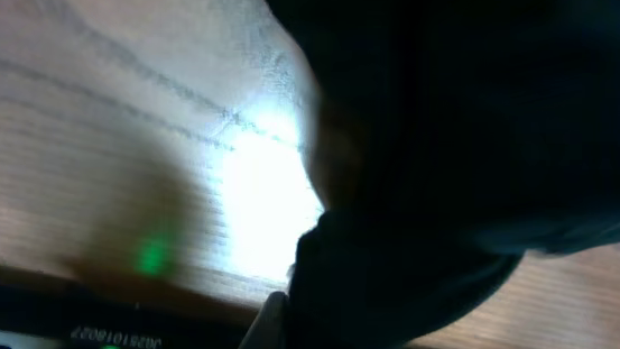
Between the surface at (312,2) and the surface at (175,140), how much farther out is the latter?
about 1.0 in
